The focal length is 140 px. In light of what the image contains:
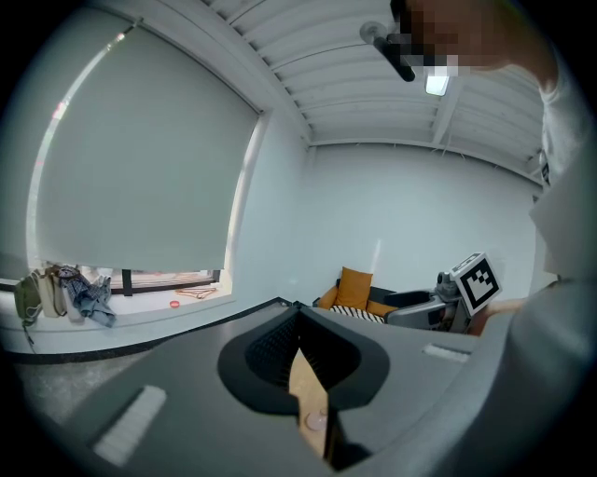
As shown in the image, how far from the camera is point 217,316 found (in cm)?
122.5

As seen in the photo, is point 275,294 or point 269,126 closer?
point 269,126

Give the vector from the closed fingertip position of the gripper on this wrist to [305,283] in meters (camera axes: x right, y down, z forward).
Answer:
(0.110, 0.660, 2.006)

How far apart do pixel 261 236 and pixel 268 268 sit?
0.485 m

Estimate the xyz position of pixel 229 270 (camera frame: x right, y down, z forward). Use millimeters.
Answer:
(-727, 348, 1382)

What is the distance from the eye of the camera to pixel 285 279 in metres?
2.201

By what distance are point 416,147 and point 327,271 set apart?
2350 mm

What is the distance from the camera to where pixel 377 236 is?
175.0cm

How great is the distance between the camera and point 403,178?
163.3cm

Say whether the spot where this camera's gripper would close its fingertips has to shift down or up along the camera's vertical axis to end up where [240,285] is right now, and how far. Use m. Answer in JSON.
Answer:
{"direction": "down", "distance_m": 0.476}

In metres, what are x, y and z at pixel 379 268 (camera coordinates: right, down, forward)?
(1.078, 0.413, 1.696)

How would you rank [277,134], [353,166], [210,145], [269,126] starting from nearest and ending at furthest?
[210,145] < [269,126] < [277,134] < [353,166]

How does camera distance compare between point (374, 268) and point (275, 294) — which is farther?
point (275, 294)

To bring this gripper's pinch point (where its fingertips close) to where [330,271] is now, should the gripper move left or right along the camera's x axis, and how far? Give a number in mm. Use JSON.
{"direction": "right", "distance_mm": 466}

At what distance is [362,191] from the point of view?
1.882 meters

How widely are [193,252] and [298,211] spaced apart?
1.615 metres

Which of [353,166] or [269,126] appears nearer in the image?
[269,126]

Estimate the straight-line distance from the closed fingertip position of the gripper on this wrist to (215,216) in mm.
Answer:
1443

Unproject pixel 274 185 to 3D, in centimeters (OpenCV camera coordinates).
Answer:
(-28.9, -65.1, 168.5)

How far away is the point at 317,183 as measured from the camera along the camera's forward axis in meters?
2.186

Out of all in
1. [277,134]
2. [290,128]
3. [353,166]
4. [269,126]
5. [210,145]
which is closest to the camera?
[210,145]

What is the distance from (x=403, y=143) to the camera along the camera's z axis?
1532mm

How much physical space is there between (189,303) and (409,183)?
2.886 metres

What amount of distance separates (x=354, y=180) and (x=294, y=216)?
1.074 m

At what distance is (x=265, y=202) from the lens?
1.601m

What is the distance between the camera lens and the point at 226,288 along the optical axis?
1393 mm

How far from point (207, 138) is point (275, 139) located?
2.689ft
